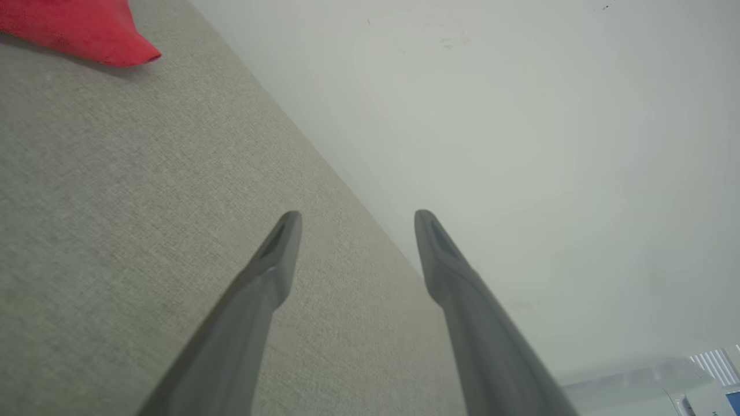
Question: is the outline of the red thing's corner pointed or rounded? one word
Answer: pointed

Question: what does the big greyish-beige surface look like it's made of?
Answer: it looks like it's covered in woven fabric.

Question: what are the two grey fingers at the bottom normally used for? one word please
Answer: gripping

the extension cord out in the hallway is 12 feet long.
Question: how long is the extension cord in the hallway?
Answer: the extension cord is 12 feet long.

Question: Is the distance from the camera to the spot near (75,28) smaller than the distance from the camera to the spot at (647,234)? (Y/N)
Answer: Y

